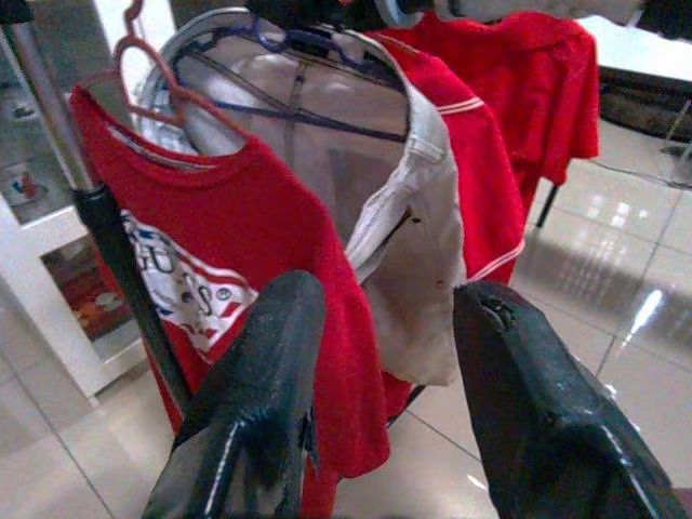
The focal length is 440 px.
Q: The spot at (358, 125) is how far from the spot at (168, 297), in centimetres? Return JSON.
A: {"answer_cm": 28.1}
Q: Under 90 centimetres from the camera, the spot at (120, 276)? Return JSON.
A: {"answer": true}
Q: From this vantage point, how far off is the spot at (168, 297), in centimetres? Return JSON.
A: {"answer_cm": 49.2}
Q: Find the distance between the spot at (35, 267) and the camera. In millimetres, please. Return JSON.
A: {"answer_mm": 807}
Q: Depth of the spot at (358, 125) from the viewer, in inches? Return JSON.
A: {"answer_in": 17.2}
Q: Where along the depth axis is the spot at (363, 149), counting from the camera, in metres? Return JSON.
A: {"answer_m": 0.451}
